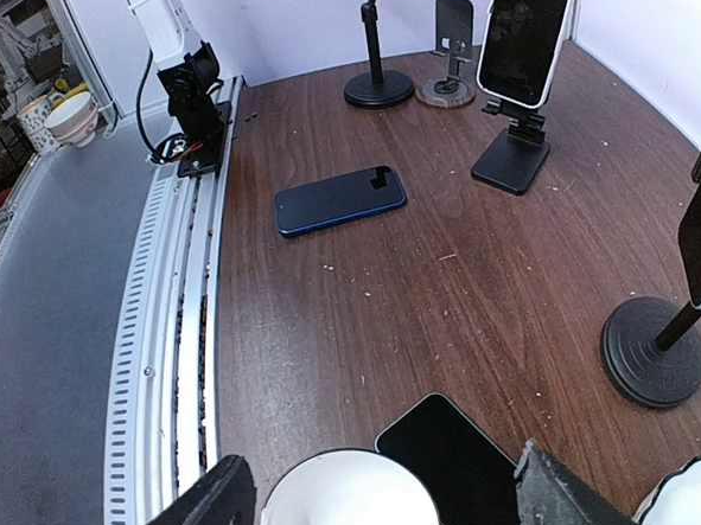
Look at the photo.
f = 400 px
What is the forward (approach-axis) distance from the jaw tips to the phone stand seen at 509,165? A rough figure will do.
16 in more.
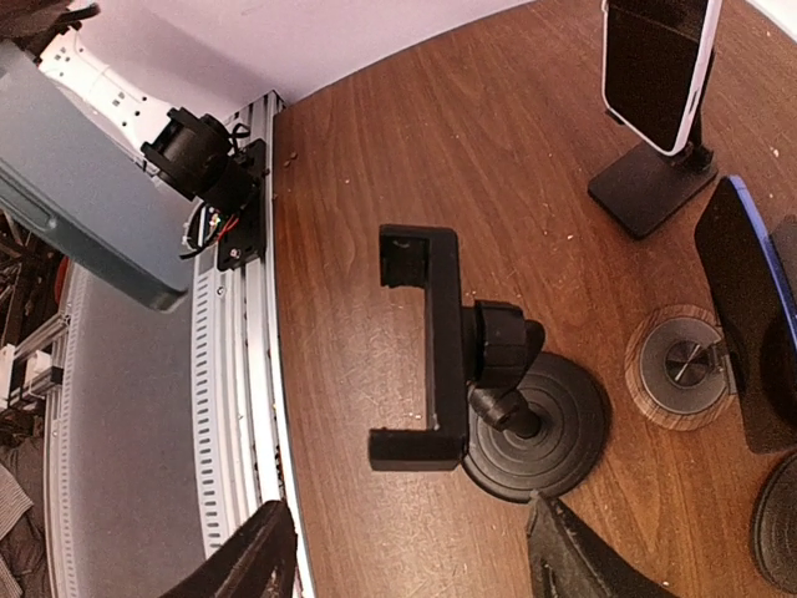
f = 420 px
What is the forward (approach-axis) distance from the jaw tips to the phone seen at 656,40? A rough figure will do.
7 in more.
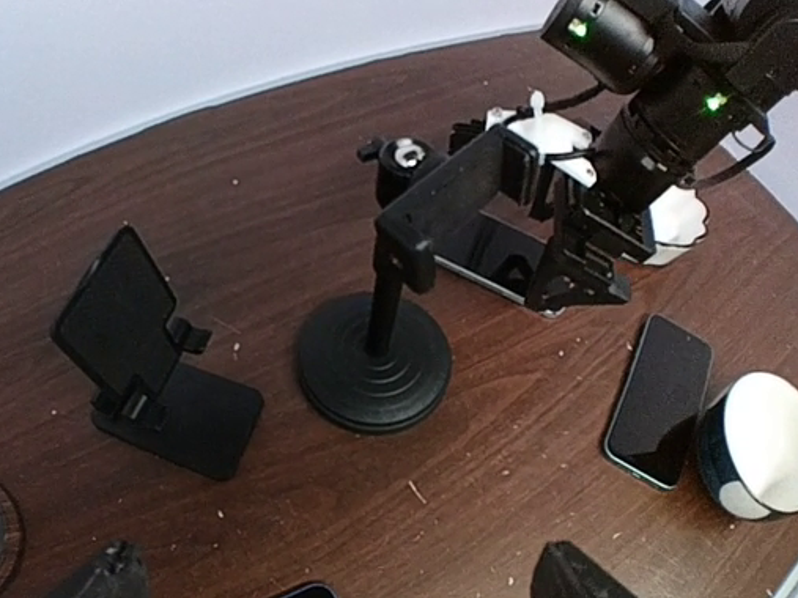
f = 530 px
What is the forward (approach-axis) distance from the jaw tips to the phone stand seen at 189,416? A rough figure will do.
9 in more.
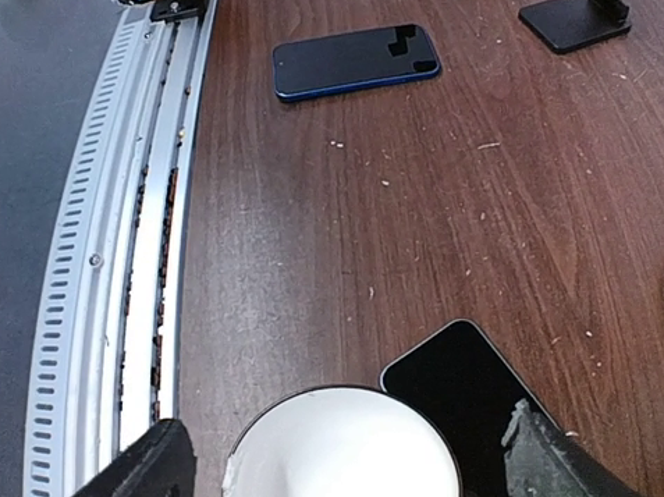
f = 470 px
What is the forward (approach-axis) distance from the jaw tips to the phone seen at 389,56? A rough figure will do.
15 in more.
